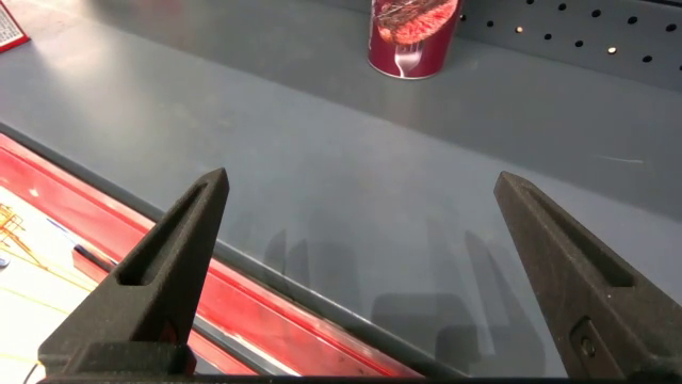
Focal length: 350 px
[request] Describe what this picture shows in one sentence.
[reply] Two dark gripper fingers reach over a grey metal shelf with a red front edge, where a dark red can with a picture of food and a fork stands near a perforated back panel.
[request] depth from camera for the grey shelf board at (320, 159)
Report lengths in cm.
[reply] roughly 26.0 centimeters
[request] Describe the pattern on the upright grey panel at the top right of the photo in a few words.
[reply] Rows of small round holes
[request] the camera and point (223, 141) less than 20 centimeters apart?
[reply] nope
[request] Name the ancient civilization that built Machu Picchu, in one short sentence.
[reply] The Inca built Machu Picchu.
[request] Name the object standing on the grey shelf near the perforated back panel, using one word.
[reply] Can
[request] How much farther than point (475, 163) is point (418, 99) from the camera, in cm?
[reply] roughly 4.4 centimeters
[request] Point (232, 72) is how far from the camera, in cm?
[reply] roughly 32.9 centimeters
